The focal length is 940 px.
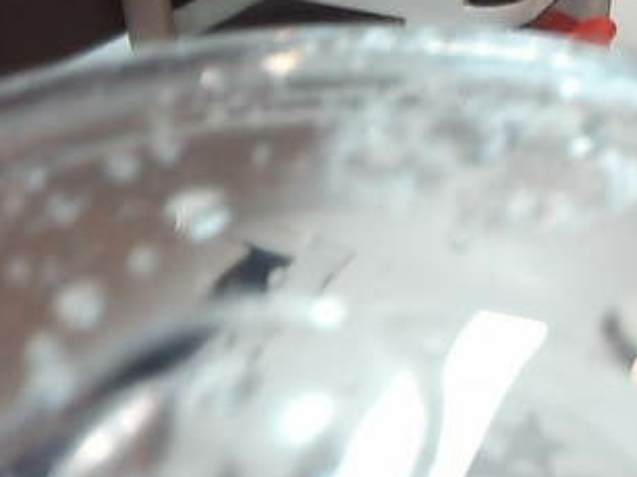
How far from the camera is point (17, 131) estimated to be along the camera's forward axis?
358 millimetres

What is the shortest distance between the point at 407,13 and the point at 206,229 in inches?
3.80

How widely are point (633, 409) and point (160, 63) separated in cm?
22.6

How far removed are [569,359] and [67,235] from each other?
0.165 m

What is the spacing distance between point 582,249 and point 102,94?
18.7 centimetres

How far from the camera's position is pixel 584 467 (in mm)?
211

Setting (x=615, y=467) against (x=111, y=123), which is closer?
(x=615, y=467)

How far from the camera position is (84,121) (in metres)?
0.362

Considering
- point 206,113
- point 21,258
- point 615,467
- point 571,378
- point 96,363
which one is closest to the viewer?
point 615,467

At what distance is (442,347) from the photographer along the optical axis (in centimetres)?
25.3

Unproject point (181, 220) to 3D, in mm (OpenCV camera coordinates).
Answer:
(-44, -6, 320)

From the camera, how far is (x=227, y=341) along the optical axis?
0.866 ft

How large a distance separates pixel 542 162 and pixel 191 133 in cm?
12.8

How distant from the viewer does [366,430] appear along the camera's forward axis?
228 millimetres

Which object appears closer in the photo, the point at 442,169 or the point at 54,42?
the point at 442,169

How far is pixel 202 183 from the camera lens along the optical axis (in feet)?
1.102

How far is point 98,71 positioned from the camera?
36.6 centimetres

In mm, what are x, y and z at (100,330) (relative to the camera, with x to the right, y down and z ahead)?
(-59, 26, 274)

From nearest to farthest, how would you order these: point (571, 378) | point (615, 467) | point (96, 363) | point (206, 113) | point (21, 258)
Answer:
point (615, 467) < point (571, 378) < point (96, 363) < point (21, 258) < point (206, 113)

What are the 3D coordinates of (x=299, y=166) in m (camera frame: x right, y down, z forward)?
(-0.006, -0.025, 0.338)

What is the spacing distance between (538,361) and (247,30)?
0.592 ft

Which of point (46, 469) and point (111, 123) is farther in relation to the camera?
point (111, 123)

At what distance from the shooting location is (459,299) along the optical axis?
0.271 m
